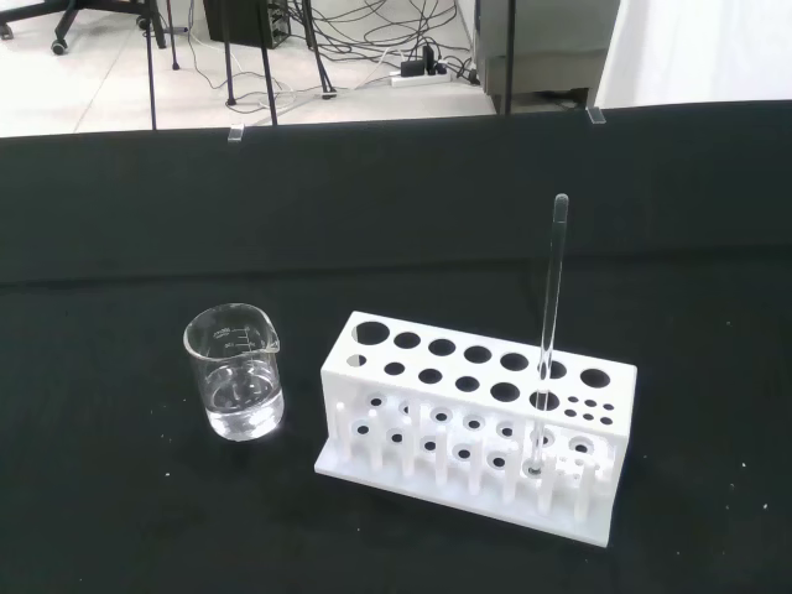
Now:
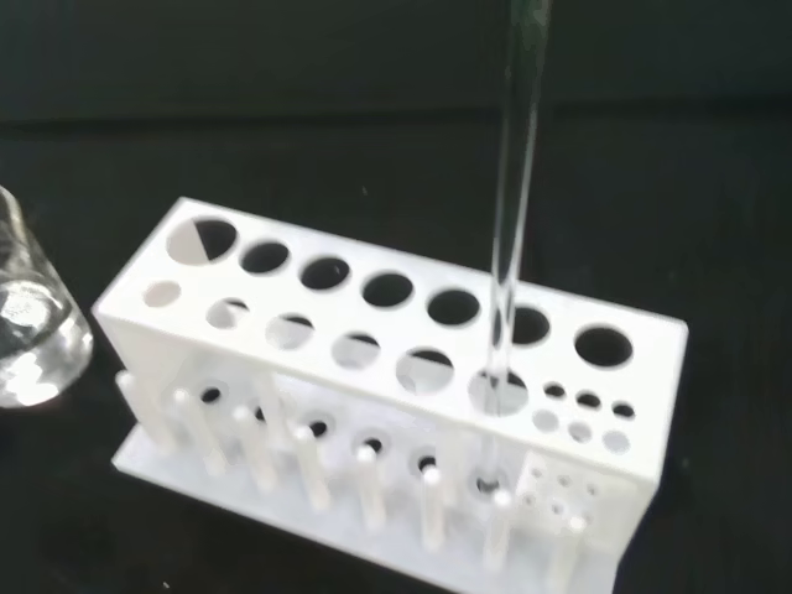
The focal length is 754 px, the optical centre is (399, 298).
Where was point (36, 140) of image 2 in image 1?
[218, 287]
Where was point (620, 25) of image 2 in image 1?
[585, 208]
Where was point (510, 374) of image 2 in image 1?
[549, 393]
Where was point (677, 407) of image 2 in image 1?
[639, 428]
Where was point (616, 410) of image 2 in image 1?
[605, 406]
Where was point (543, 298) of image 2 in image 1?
[561, 357]
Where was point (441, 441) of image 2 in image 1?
[514, 430]
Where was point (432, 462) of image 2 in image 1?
[502, 461]
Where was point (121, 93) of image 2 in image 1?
[267, 256]
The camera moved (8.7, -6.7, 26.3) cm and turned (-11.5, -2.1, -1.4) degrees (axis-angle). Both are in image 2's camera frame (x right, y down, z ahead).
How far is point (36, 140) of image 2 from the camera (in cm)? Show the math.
Same point in image 1: (218, 287)
Lens distortion: small
Without the rotation = (218, 287) rotated by (11.5, 2.1, 1.4) degrees = (245, 130)
Disparity in x = 245 - 36 = 209 px
Pixels from centre = 245 - 399 = -154 px
Depth = (focal length * move right - pixels from centre * move ahead) / disparity = (754 * 8.7 - (-154) * 26.3) / 209 = (6559.8 - (-4050.2)) / 209 = 10610 / 209 = 50.8 cm
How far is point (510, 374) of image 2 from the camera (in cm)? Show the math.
Same point in image 1: (549, 393)
Lens distortion: small
Without the rotation = (549, 393) rotated by (11.5, 2.1, 1.4) degrees = (577, 245)
Disparity in y = 245 - 374 = -129 px
Pixels from centre = 245 - 298 = -53 px
Depth = (focal length * move down - pixels from centre * move ahead) / disparity = (754 * (-6.7) - (-53) * 26.3) / (-129) = (-5051.8 - (-1393.9)) / (-129) = -3657.9 / (-129) = 28.4 cm
